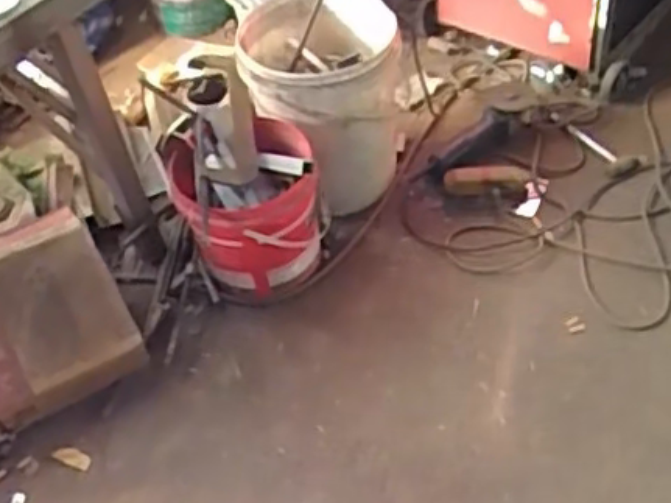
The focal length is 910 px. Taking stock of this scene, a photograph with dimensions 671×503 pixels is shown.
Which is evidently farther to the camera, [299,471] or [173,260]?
[173,260]

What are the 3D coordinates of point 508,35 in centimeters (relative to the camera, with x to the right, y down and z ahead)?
(43.8, -54.8, 229.2)

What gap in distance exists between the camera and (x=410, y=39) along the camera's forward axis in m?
2.25

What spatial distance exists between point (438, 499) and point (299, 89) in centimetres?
75.5

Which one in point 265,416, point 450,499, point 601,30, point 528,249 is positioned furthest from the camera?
point 601,30

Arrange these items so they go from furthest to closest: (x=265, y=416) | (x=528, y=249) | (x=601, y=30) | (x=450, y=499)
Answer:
(x=601, y=30)
(x=528, y=249)
(x=265, y=416)
(x=450, y=499)

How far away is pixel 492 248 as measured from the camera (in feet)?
5.93

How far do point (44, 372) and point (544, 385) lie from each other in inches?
33.65

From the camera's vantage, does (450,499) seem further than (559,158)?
No

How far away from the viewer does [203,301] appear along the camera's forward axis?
180.0 cm

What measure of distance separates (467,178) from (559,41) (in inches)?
18.26

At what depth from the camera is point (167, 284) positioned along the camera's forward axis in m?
1.79

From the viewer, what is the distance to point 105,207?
1.85 metres

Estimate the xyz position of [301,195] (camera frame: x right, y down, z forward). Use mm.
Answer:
(-61, -100, 1620)

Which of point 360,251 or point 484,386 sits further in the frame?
point 360,251

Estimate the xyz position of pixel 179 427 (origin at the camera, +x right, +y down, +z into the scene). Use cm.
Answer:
(-27.1, 30.7, 158.5)

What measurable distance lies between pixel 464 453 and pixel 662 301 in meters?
0.49

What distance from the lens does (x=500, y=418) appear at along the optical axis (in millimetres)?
1529

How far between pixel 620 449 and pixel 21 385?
1.00m

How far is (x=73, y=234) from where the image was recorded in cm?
169.3

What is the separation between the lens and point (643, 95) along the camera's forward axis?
6.783 ft

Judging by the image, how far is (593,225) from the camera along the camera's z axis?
6.023ft

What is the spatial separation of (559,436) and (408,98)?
984mm
